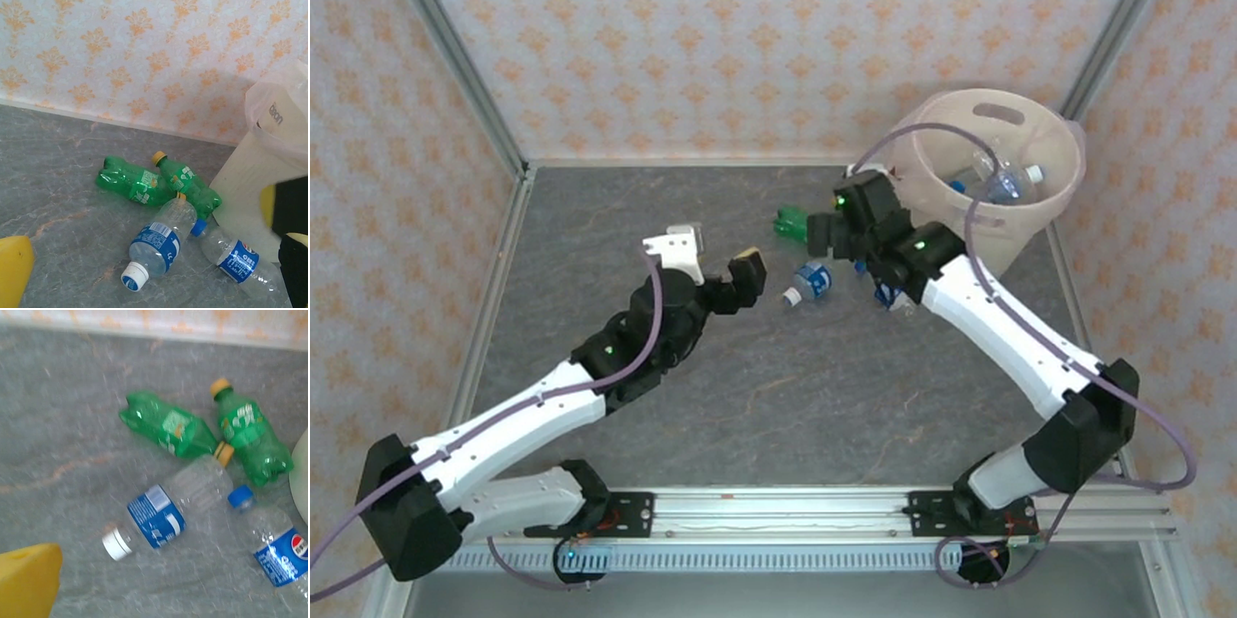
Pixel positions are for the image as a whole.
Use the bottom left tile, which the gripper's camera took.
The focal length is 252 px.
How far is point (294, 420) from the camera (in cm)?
38.6
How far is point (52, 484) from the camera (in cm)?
35.0
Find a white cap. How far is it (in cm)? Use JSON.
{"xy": [117, 545], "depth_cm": 27.5}
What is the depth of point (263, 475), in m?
0.302
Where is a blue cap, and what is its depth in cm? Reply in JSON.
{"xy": [240, 496], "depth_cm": 30.3}
